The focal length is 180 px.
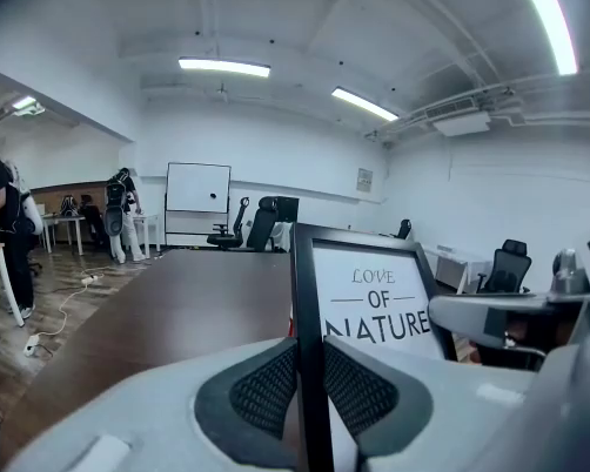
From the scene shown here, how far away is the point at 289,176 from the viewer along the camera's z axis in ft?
12.38

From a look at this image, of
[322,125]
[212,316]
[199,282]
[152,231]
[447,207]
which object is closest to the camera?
[212,316]

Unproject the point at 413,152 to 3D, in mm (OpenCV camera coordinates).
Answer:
(2776, -2083, 3538)

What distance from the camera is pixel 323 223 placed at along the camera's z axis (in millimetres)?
4239

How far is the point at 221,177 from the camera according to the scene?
3296mm

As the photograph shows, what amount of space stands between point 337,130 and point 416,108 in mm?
1803

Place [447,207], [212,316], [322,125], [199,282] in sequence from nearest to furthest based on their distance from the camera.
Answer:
1. [212,316]
2. [199,282]
3. [447,207]
4. [322,125]

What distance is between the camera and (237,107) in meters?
3.20

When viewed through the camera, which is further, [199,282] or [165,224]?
[165,224]

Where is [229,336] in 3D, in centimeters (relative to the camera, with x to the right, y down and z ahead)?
(-15.1, 22.3, 35.4)

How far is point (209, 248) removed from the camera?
3.46m

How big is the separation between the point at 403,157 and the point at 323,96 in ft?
8.00

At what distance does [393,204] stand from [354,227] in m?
1.17

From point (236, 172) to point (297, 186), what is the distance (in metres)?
1.31

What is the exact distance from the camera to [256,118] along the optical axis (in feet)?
10.96

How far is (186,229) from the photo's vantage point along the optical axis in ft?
10.90

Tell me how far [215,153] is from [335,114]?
261.5 centimetres

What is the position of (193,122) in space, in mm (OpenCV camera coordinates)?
(-2044, -2270, 3024)

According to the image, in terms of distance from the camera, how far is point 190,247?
3408mm

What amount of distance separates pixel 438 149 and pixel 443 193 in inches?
39.15

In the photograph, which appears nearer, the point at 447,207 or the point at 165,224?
the point at 447,207

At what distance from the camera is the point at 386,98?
267.1cm

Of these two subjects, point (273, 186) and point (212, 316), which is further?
point (273, 186)
